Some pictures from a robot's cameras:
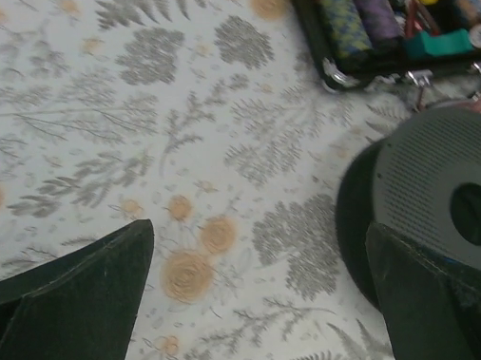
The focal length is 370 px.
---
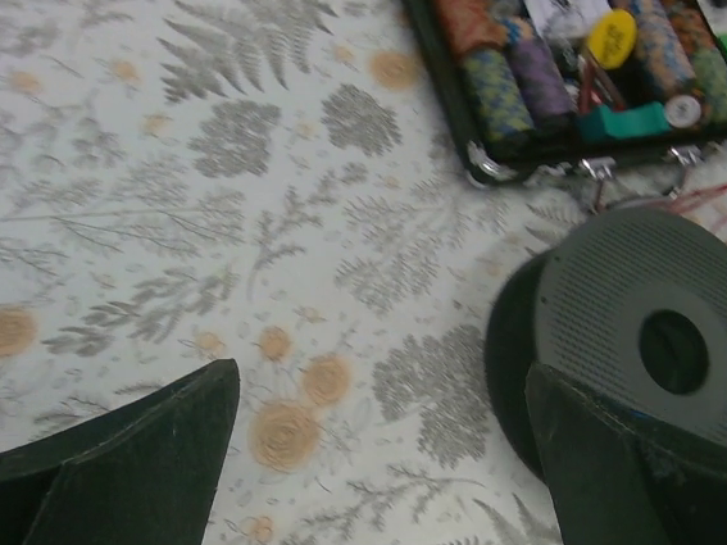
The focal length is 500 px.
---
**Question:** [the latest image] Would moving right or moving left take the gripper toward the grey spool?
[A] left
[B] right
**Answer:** [B]

